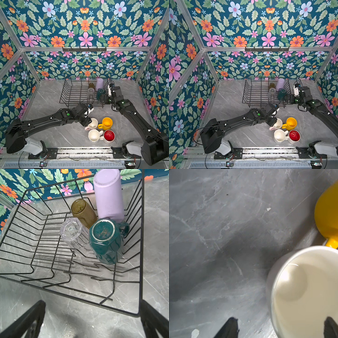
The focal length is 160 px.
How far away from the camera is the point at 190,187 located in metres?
0.22

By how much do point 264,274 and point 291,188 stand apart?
0.12 m

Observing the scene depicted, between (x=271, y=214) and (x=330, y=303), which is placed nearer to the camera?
(x=330, y=303)

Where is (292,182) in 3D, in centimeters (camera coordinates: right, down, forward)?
(5.8, -9.9, 21.8)

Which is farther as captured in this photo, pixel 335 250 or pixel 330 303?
pixel 330 303

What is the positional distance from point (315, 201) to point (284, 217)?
0.178 feet

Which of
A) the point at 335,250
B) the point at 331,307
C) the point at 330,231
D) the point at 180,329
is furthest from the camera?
the point at 180,329

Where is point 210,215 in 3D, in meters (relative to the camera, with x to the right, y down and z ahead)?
(-0.054, -0.048, 0.217)

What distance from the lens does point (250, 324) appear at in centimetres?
21.7

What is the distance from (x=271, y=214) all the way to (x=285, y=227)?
27 millimetres

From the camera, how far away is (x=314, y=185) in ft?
0.71

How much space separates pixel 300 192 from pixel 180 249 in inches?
7.02

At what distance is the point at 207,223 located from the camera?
21.7cm

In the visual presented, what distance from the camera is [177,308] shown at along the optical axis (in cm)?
21.7

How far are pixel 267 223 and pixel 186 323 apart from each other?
0.508 ft

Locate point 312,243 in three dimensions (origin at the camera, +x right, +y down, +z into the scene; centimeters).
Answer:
(8.8, -1.4, 21.8)

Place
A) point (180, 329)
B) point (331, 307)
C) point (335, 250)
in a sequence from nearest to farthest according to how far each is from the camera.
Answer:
point (335, 250), point (331, 307), point (180, 329)

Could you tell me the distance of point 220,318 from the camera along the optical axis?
0.22 meters

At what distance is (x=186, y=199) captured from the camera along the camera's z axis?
217mm

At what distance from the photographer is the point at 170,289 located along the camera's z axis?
0.711ft

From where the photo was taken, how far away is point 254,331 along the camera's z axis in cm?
21.7

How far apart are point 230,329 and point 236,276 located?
0.13 metres

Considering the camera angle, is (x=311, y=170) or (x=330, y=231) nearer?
(x=330, y=231)
